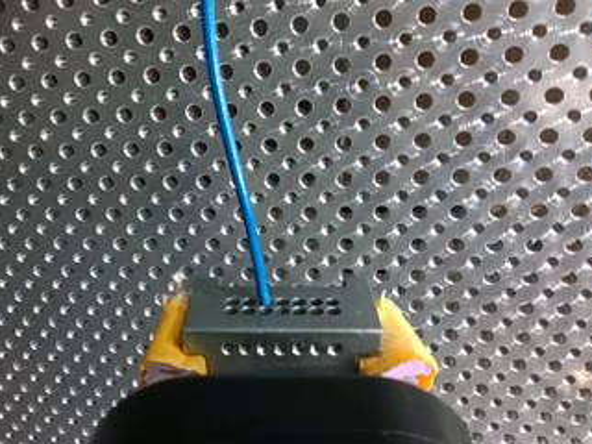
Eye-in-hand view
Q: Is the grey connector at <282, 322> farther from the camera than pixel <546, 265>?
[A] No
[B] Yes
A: [A] No
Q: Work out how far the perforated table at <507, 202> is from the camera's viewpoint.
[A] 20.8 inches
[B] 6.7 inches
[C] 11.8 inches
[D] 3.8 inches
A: [C] 11.8 inches
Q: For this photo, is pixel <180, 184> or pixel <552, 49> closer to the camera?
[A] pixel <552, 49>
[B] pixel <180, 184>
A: [A] pixel <552, 49>
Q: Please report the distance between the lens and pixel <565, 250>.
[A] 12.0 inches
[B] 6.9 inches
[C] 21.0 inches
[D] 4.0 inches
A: [A] 12.0 inches
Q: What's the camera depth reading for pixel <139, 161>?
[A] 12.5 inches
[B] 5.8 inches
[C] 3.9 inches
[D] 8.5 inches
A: [A] 12.5 inches
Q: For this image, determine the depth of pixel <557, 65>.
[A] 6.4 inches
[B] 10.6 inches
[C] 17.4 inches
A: [B] 10.6 inches
